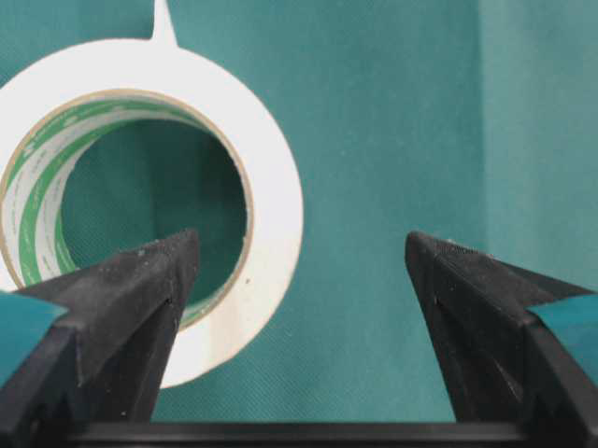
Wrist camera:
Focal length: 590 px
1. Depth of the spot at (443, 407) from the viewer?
That's 20.9 centimeters.
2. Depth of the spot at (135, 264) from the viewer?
That's 11.1 centimeters.
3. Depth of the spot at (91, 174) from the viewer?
That's 19.2 centimeters.
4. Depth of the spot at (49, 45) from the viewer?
That's 19.6 centimeters.
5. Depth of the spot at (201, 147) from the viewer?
That's 20.0 centimeters.
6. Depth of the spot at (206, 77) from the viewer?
That's 14.6 centimeters.
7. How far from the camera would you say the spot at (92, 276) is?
10.1 centimeters.
